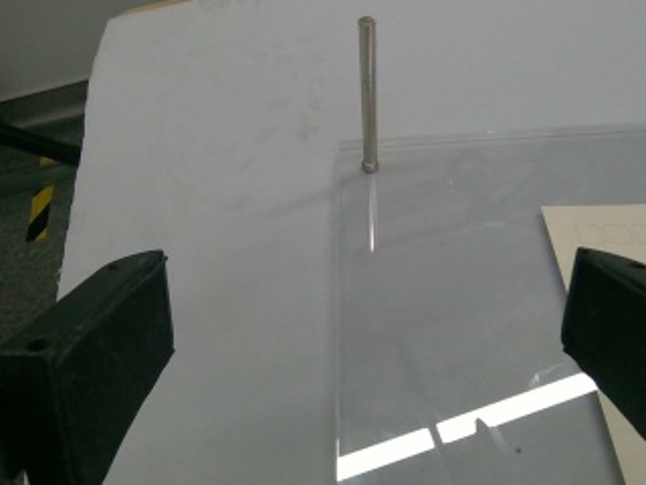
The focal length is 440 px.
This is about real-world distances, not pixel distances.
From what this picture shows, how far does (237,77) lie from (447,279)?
0.589 ft

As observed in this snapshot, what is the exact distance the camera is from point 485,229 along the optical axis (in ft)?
0.581

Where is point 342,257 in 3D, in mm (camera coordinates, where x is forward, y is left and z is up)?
(177, -8, -6)

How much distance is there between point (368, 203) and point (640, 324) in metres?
0.126

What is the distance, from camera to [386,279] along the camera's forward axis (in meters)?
0.168

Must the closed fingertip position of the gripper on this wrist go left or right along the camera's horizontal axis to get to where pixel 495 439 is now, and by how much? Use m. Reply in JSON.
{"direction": "right", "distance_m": 0.043}

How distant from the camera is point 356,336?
0.156 m

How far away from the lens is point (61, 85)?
1.186m

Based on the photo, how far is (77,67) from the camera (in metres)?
1.175

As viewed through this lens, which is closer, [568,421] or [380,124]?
[568,421]

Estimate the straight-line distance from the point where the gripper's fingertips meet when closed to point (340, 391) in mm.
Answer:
52

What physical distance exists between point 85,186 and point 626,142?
259 millimetres

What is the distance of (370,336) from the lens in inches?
6.11

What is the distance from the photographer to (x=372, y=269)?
0.172 m

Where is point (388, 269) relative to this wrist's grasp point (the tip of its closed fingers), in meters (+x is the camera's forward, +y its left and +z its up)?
(0.057, -0.017, -0.003)

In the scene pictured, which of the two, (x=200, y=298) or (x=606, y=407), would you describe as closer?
(x=606, y=407)

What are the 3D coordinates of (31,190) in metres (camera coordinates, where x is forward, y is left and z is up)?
(1.088, 0.734, 0.129)

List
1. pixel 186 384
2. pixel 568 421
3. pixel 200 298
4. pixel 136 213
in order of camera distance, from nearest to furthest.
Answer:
pixel 568 421, pixel 186 384, pixel 200 298, pixel 136 213

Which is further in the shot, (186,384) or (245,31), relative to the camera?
(245,31)

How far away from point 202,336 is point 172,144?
0.118 metres

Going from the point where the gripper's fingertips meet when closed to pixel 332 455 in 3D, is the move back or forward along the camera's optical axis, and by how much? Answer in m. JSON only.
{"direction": "forward", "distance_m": 0.020}

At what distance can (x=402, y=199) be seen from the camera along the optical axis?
19.2 cm

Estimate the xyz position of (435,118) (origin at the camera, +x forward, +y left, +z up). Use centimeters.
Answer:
(22.2, -5.7, 6.3)

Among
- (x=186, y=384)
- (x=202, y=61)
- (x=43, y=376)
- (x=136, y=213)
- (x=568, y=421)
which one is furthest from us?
(x=202, y=61)

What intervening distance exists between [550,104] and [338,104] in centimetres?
10.7

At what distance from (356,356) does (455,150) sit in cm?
11.2

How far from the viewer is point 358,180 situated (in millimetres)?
202
